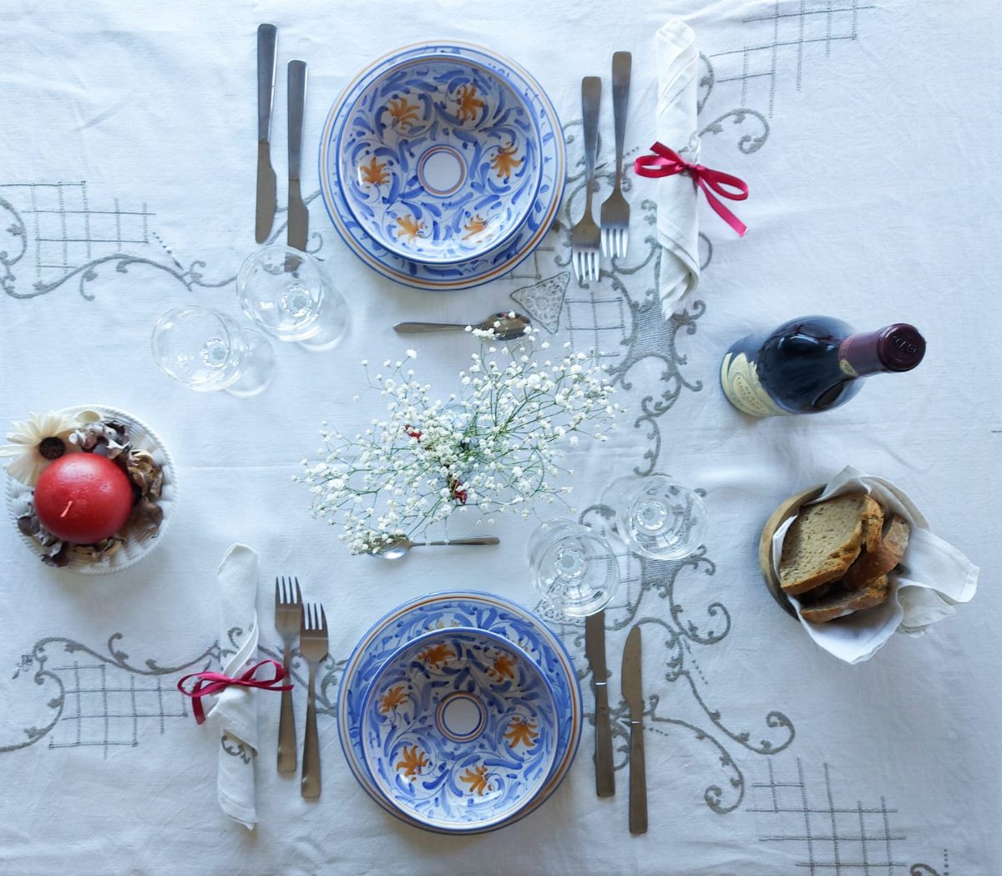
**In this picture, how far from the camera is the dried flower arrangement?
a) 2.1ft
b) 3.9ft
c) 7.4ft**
b

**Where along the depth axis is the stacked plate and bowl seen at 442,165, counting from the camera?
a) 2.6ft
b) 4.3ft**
b

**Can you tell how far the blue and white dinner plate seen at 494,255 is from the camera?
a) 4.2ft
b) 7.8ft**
a

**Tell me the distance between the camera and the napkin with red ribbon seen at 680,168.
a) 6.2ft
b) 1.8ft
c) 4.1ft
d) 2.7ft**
c

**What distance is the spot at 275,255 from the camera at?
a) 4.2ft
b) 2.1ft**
a

